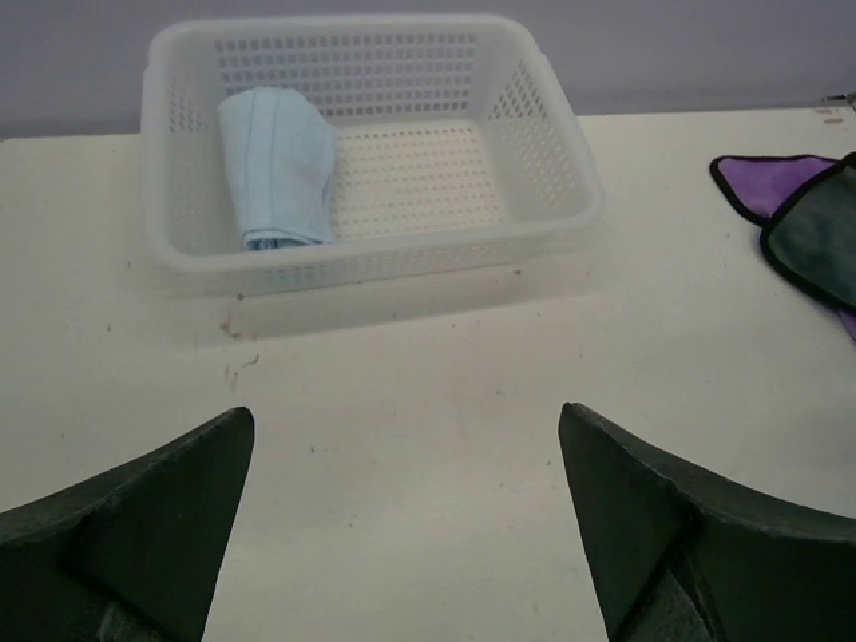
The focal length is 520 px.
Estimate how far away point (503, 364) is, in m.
0.456
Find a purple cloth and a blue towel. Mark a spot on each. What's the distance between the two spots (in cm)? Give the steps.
Purple cloth: pixel (756, 183), depth ~ 58.9 cm
Blue towel: pixel (277, 139), depth ~ 43.7 cm
Offset in the image plane ~ 49.9 cm
Depth offset = 58.9 - 43.7 = 15.2 cm
Straight-line distance = sqrt(offset in the image plane**2 + depth offset**2) = sqrt(49.9**2 + 15.2**2) = 52.2 cm
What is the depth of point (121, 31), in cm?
44.8
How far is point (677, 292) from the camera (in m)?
0.515
